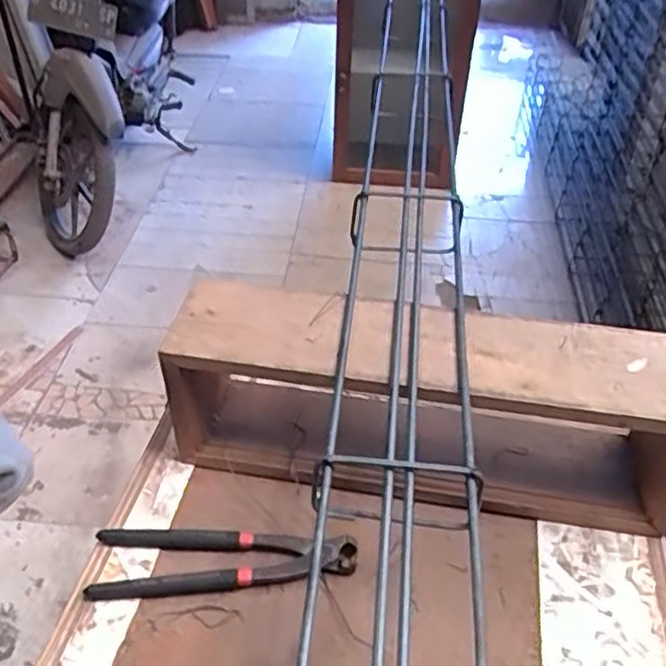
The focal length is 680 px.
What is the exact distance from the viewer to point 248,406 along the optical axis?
697 mm

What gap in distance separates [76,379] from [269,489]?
1572mm

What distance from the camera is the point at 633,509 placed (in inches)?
23.86

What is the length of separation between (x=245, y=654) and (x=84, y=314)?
1991 millimetres

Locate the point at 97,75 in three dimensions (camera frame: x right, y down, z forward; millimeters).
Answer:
(-835, -913, 2384)

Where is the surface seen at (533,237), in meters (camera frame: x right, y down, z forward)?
(0.795, -0.378, 2.675)

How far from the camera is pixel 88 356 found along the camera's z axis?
7.011ft

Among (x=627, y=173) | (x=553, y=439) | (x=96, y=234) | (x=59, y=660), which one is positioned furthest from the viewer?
(x=627, y=173)

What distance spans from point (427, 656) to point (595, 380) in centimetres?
25.6

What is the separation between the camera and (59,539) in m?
1.641

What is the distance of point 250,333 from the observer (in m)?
0.581

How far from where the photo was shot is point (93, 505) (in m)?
1.709

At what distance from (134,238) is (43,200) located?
13.94 inches

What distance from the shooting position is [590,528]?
0.620 meters

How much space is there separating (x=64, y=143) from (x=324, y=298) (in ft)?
7.164

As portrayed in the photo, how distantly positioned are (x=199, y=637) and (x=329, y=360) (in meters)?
0.242

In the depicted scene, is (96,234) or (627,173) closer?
(96,234)

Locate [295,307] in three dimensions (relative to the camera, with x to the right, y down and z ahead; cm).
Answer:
(-3.4, -2.2, 60.4)

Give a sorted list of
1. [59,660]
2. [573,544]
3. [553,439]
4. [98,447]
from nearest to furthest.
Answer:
1. [59,660]
2. [573,544]
3. [553,439]
4. [98,447]

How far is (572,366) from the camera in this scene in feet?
1.841

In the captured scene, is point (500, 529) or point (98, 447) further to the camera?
point (98, 447)

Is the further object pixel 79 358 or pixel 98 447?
pixel 79 358

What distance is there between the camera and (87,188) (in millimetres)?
2450
